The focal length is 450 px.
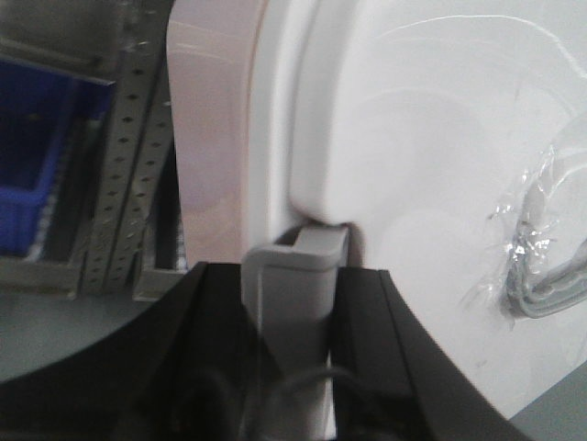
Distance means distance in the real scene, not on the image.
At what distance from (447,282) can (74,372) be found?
0.571ft

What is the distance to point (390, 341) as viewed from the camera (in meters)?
0.08

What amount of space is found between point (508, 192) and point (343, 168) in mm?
118

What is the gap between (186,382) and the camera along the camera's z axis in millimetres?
76

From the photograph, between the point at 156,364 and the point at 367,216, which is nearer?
the point at 156,364

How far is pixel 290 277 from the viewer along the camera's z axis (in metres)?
0.10

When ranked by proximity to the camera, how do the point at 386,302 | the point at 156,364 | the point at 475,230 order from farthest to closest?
the point at 475,230
the point at 386,302
the point at 156,364

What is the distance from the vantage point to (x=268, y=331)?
0.10 metres

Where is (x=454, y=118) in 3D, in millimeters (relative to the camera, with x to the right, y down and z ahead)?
(60, -29, 157)

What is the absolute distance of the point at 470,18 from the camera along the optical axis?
141 millimetres

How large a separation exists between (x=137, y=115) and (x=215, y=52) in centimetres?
52.4

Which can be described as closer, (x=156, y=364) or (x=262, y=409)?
(x=156, y=364)

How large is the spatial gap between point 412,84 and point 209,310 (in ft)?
0.29

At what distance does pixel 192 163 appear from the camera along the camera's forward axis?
0.16 m

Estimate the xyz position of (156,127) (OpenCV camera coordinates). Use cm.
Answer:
(-18.0, -10.5, 65.2)

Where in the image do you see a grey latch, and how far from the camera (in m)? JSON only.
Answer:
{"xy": [294, 250], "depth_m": 0.098}

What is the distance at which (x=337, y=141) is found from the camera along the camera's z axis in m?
0.11

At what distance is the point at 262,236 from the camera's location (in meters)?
0.12
